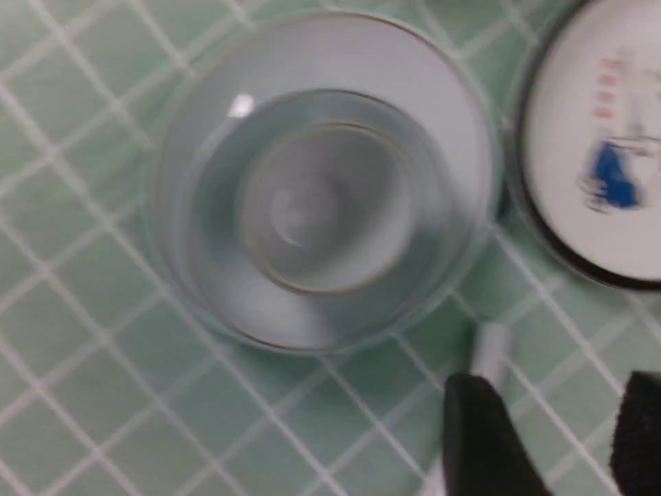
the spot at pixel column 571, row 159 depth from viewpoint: 35 cm.
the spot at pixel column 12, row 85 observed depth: 32 cm.
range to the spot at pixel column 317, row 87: 33 cm.
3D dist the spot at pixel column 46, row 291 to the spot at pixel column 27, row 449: 8 cm.
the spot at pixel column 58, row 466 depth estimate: 33 cm.
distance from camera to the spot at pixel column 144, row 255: 33 cm.
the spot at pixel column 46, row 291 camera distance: 32 cm.
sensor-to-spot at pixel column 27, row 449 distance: 32 cm.
